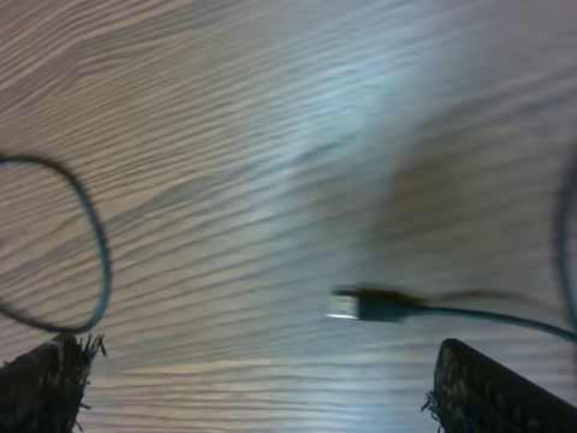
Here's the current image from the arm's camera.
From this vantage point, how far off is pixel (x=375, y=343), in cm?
Maybe 22.9 centimetres.
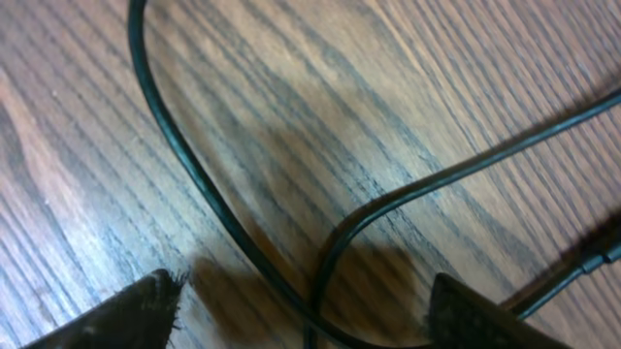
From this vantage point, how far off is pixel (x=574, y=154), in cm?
Maybe 11.3 centimetres.
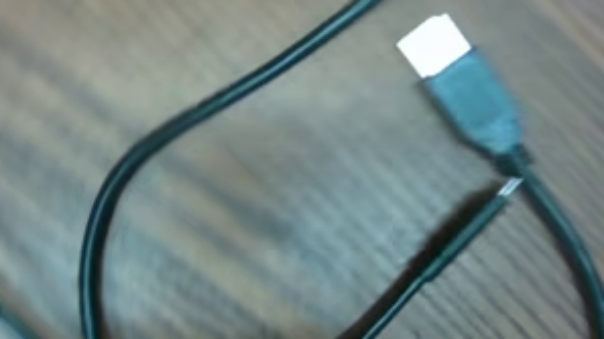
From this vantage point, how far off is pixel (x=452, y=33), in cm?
Maybe 19.2 centimetres.
